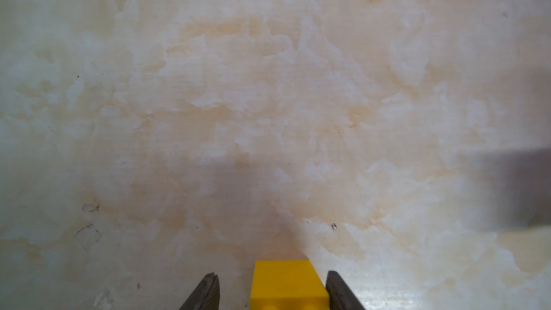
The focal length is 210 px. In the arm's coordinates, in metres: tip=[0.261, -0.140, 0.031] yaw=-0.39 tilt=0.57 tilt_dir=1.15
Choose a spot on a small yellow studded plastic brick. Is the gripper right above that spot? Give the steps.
Small yellow studded plastic brick: at (289, 289)
Spot straight below the gripper: (268, 285)
Offset right in the picture ~ 0.008 m
Offset up in the picture ~ 0.004 m
Picture right, in the arm's axes = (cos(yaw), sin(yaw)) = (cos(-0.39), sin(-0.39)) = (0.925, -0.380)
Picture up, in the arm's axes = (-sin(yaw), cos(yaw)) = (0.380, 0.925)
Move = offset right * picture right + offset up * picture up = 0.008 * (0.925, -0.380) + 0.004 * (0.380, 0.925) = (0.009, 0.001) m
Target = tip + move = (0.261, -0.140) + (0.009, 0.001) = (0.270, -0.139) m
Length of the move = sqrt(0.009**2 + 0.001**2) = 0.009 m
Lined up (within 0.02 m)? 0.009 < 0.02, so yes
